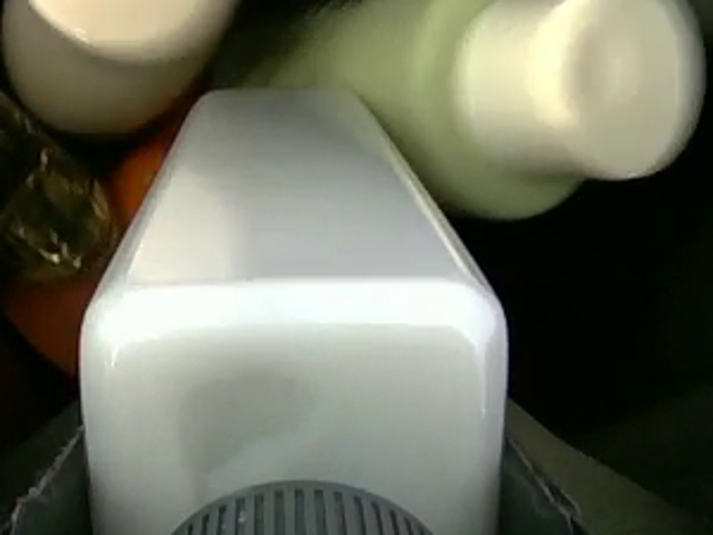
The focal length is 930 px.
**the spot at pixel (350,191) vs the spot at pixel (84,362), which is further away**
the spot at pixel (350,191)

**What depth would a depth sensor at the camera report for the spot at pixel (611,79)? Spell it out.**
twenty centimetres

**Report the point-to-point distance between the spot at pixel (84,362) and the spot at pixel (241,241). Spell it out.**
two centimetres

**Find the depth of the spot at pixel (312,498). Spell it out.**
nine centimetres

